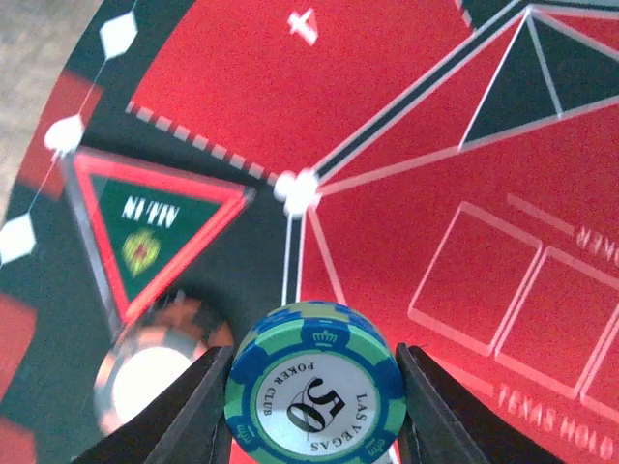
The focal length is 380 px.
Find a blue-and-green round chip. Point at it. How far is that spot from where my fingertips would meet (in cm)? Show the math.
Where the fingertips would meet: at (313, 368), depth ≈ 9.5 cm
Blue-and-green round chip: at (314, 387), depth ≈ 7.8 cm
Forward = object depth − fingertip depth = 7.8 − 9.5 = -1.7 cm
Right of the fingertips ≈ 0.0 cm
Down from the fingertips ≈ -0.2 cm
Distance = √(forward² + right² + down²) = √((-1.7)² + 0.0² + (-0.2)²) = 1.7 cm
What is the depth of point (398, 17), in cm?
14.0
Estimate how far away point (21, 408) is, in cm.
13.8
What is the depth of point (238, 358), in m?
0.077
